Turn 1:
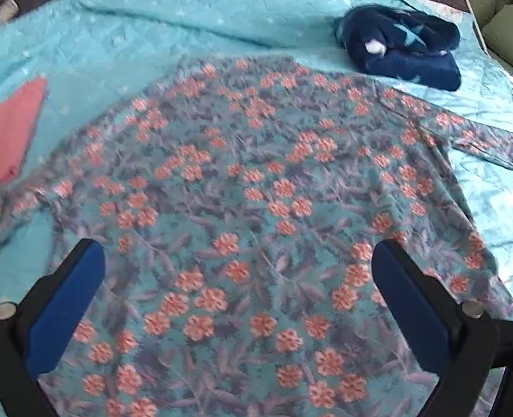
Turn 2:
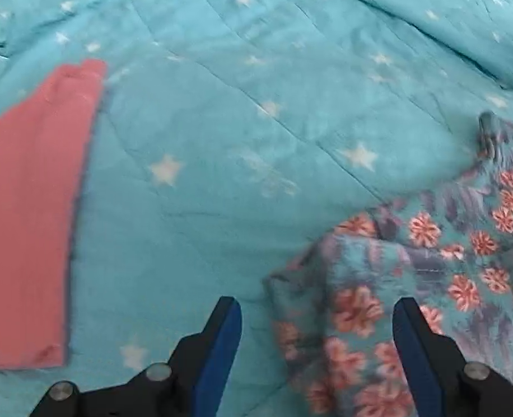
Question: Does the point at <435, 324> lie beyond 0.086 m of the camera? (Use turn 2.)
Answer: Yes

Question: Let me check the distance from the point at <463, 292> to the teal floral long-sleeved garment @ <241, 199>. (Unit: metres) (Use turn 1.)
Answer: 0.211

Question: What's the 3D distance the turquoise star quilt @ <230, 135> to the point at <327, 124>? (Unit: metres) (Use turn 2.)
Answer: 0.065

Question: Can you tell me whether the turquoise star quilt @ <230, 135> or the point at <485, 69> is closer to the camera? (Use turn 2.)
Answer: turquoise star quilt @ <230, 135>

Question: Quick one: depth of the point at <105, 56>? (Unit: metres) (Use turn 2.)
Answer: 0.373

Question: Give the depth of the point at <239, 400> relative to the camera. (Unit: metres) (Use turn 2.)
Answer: 0.130

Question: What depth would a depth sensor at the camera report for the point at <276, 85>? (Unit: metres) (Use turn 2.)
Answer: 0.257

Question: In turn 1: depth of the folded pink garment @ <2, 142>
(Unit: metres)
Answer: 0.432

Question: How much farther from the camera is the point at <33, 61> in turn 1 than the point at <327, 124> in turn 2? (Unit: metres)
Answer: 0.437

